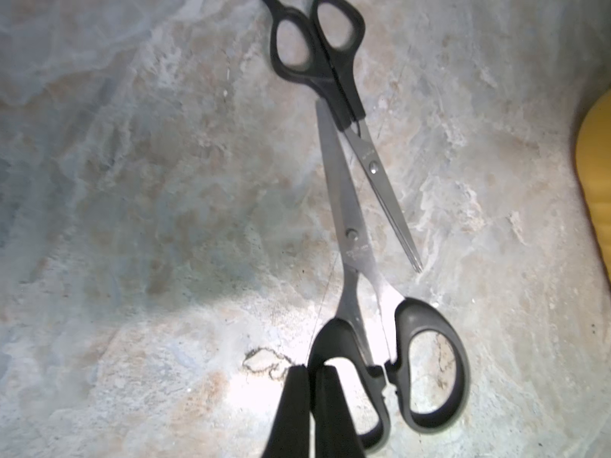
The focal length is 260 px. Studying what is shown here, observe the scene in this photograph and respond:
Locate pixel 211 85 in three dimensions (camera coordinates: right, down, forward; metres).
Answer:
(-0.047, -0.067, 0.131)

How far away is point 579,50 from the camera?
172 mm

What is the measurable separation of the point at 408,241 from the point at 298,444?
121mm

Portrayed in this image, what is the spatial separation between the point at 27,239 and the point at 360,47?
7.36 inches

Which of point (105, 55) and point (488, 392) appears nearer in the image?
point (105, 55)

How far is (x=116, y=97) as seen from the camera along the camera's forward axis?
0.12m

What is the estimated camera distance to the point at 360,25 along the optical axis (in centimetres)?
13.6

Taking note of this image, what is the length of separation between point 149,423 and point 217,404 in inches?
1.37

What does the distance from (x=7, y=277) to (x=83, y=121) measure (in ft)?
0.25

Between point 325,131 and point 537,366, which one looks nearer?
point 325,131

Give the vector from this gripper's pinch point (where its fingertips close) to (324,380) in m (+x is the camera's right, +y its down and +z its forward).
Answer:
(0.004, -0.006, -0.011)

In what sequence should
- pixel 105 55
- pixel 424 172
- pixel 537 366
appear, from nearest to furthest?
pixel 105 55, pixel 424 172, pixel 537 366

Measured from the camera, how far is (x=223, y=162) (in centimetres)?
13.4

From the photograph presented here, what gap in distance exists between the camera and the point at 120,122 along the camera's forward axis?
0.409 ft

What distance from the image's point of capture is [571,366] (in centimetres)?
18.9

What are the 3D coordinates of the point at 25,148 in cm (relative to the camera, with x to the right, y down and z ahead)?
(-12.5, -3.4, 11.8)

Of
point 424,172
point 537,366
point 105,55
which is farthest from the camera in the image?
point 537,366

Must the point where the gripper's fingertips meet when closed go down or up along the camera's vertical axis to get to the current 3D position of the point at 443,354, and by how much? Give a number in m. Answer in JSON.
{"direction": "down", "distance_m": 0.025}

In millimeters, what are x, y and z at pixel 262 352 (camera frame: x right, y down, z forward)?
(-24, 65, 143)

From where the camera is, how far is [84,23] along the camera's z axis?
120mm

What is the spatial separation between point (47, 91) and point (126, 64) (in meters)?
0.04

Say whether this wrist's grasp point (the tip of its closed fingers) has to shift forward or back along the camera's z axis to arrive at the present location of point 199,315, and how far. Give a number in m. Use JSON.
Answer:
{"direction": "forward", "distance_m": 0.042}

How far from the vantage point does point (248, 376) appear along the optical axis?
143mm

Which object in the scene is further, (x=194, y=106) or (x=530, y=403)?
(x=530, y=403)

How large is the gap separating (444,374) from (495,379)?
0.141 feet

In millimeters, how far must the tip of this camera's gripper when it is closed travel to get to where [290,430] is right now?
31

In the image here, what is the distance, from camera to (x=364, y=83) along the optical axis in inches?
5.72
